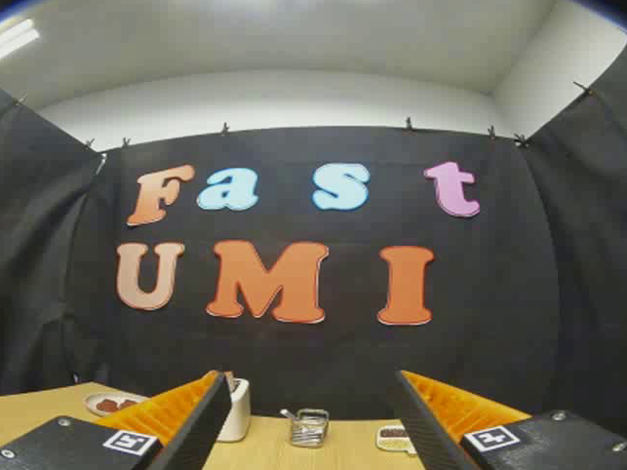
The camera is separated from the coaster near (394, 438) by 632 millimetres.
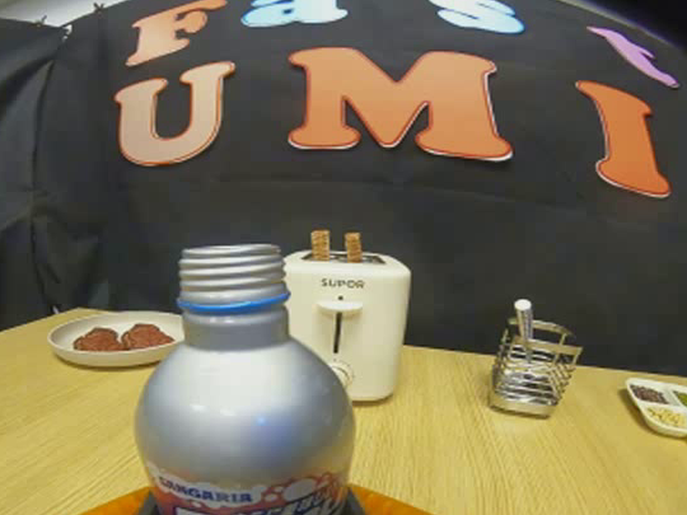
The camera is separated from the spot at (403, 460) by 298 millimetres.
